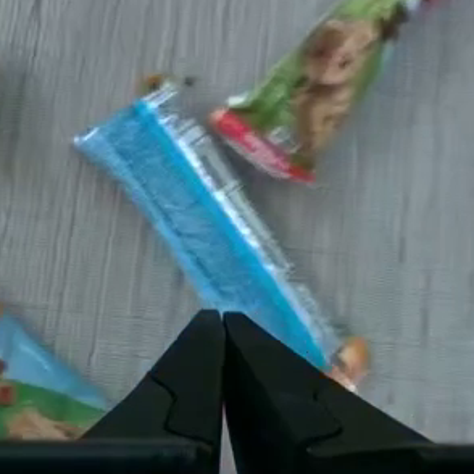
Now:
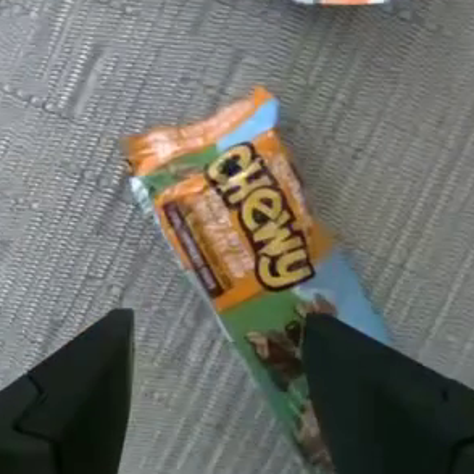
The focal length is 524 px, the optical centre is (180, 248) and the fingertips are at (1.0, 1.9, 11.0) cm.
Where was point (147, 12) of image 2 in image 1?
out of view
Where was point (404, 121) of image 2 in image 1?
[26, 210]
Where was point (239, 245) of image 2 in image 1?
out of view
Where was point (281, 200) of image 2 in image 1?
out of view
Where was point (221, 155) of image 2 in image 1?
out of view
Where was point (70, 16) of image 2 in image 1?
out of view
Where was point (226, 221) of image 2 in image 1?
out of view
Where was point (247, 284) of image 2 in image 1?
out of view
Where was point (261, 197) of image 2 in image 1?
out of view
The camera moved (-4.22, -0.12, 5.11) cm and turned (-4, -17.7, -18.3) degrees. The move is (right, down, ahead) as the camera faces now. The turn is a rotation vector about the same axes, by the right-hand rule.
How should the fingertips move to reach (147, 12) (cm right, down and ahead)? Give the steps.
Same point in image 1: out of view, so can't triangulate
Depth by eye ≈ 13.0 cm
Right of the camera = (x - centre x) * depth / focal length = (147 - 180) * 13.0 / 524 = -0.8 cm
Down from the camera = (y - centre y) * depth / focal length = (12 - 248) * 13.0 / 524 = -5.9 cm
From the fingertips = (right, down, depth) - fingertips = (-0.8, -5.9, 13.0) - (1.0, 1.9, 11.0) = (-1.8, -7.8, 2.0) cm
Between the fingers? no
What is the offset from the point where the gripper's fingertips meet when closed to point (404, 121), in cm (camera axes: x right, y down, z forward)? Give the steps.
Same point in image 1: (26, 210)
Lens distortion: small
With the camera's turn undone = (26, 210) rotated by (4, 17.7, 18.3) degrees = (214, 155)
Disparity in x = 214 - 404 = -190 px
Pixels from centre = 214 - 180 = 34 px
Depth = (focal length * move right - pixels from centre * move ahead) / disparity = (524 * (-4.22) - 34 * 5.11) / (-190) = (-2211.28 - 173.74) / (-190) = -2385.02 / (-190) = 12.6 cm
Right of the camera = (x - centre x) * depth / focal length = (404 - 180) * 12.6 / 524 = 5.4 cm
Down from the camera = (y - centre y) * depth / focal length = (121 - 248) * 12.6 / 524 = -3.1 cm
From the fingertips = (right, down, depth) - fingertips = (5.4, -3.1, 12.6) - (1.0, 1.9, 11.0) = (4.4, -5.0, 1.6) cm
Between the fingers? no
